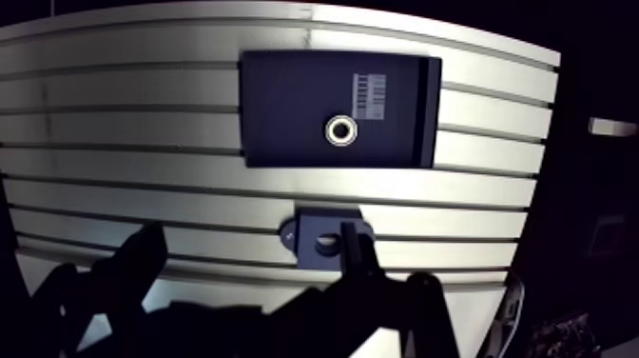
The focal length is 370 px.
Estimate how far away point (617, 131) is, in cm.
136.4
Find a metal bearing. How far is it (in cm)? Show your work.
Pixel: (340, 130)
Opposite edges: (325, 130), (357, 130)
Apparent size = 357 - 325 = 32 px
Physical size ≈ 3.4 cm
Distance from the camera = focal length × physical size / apparent size = 370 × 3.4 / 32 = 39.3 cm
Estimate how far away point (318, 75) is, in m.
0.380
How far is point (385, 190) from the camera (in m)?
0.438
